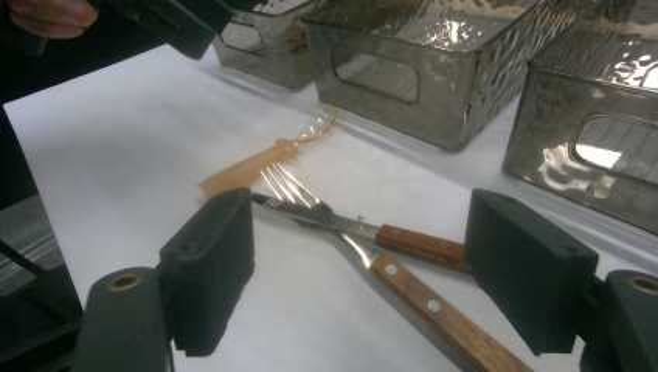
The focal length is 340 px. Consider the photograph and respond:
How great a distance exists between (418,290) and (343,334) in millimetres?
43

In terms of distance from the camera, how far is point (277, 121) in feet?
1.032

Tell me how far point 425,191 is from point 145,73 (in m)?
0.399

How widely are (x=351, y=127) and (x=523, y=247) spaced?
0.738ft

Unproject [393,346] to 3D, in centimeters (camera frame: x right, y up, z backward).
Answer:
(3.1, -7.6, -16.0)

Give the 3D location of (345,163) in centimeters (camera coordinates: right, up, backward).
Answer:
(1.3, 1.7, -25.8)

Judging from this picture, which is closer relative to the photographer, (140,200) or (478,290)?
(478,290)

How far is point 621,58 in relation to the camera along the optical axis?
312 mm

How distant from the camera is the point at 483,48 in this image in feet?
0.650

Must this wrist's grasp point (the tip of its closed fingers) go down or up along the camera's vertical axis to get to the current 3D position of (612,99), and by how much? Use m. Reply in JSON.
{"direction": "up", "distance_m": 0.047}

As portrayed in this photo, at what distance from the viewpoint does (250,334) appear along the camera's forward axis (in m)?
0.173

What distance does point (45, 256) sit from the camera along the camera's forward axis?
1068 millimetres

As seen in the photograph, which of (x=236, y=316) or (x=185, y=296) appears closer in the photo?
(x=185, y=296)

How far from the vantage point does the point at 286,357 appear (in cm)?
16.3

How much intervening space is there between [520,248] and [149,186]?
0.272 m

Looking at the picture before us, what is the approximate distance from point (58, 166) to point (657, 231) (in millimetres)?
447

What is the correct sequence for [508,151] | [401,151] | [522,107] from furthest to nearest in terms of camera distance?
[401,151] > [508,151] > [522,107]

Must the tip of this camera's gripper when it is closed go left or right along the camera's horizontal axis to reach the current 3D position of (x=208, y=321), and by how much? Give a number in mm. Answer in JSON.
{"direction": "left", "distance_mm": 33}

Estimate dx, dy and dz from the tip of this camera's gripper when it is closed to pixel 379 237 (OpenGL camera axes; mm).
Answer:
(20, -23, -81)

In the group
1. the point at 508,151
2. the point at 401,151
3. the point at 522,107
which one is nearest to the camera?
the point at 522,107

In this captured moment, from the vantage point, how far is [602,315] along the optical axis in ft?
0.202

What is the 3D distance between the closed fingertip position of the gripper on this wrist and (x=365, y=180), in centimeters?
13.1

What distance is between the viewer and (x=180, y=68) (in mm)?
431

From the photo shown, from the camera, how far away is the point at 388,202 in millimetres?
225

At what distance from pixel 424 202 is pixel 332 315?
3.71 inches

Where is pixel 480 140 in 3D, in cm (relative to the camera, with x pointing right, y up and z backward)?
(11.5, 3.5, -25.5)
